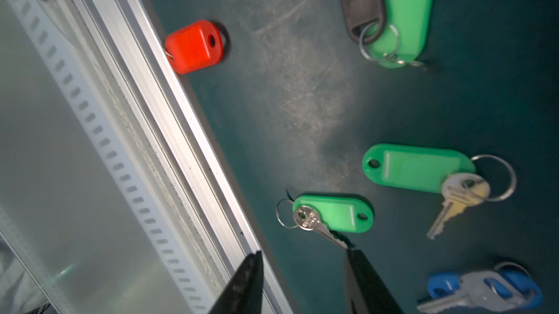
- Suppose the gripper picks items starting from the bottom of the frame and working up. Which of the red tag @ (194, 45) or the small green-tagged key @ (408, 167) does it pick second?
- The red tag.
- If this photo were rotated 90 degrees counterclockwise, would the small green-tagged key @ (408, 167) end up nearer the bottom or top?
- Top.
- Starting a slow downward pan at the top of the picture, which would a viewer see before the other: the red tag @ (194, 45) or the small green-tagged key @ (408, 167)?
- The red tag.
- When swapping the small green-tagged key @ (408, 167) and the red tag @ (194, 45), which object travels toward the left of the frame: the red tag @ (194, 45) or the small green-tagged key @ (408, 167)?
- The small green-tagged key.
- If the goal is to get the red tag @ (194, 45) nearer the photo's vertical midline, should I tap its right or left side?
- Left.
